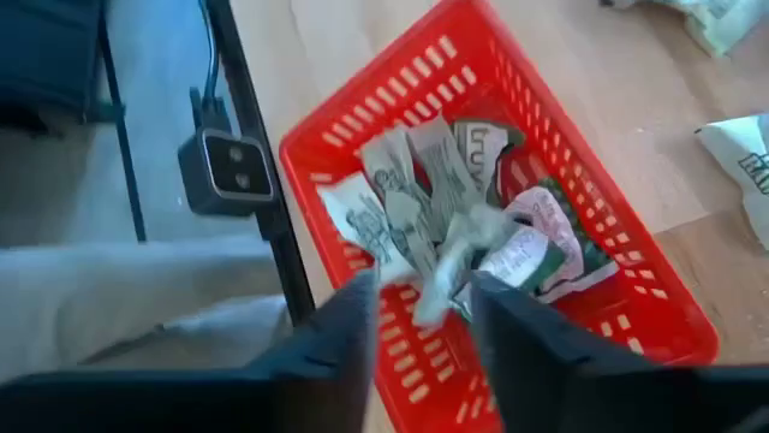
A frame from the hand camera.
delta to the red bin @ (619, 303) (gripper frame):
Right by 9 centimetres, down by 4 centimetres and forward by 4 centimetres
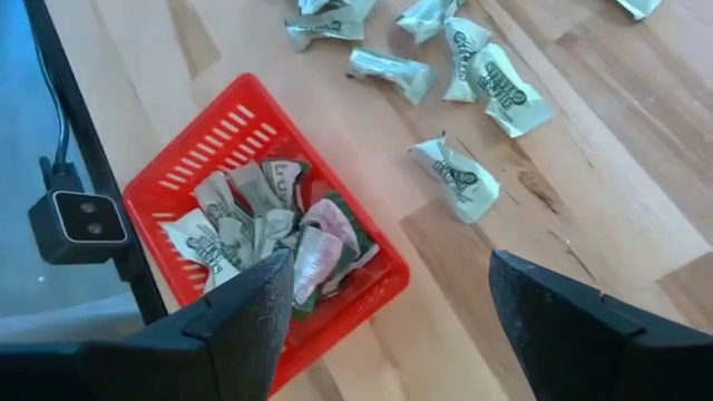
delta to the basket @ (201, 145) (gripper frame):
Left by 11 centimetres, up by 1 centimetre and forward by 13 centimetres
